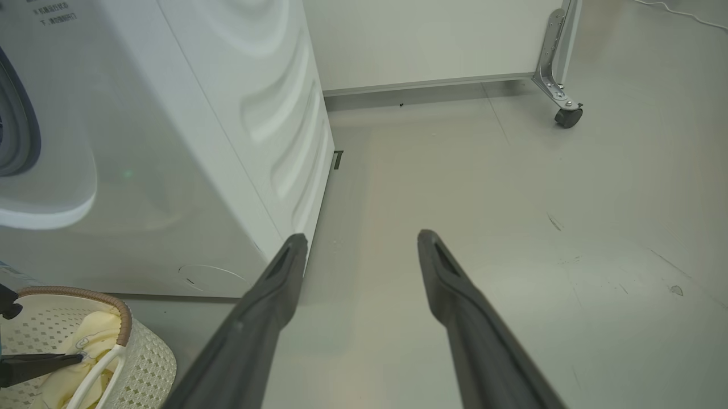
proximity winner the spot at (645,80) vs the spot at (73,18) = The spot at (73,18).
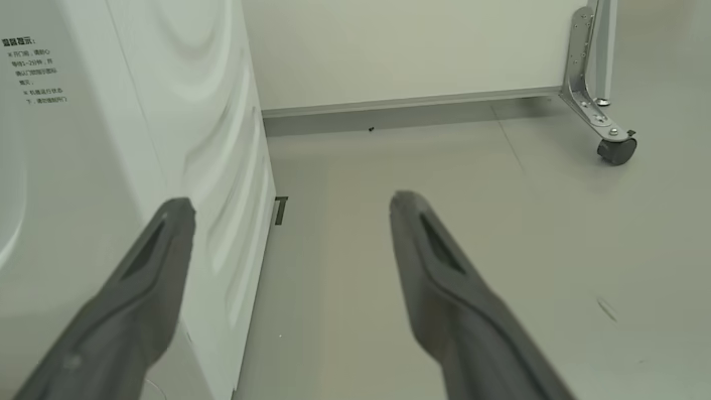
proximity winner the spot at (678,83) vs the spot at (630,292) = The spot at (630,292).
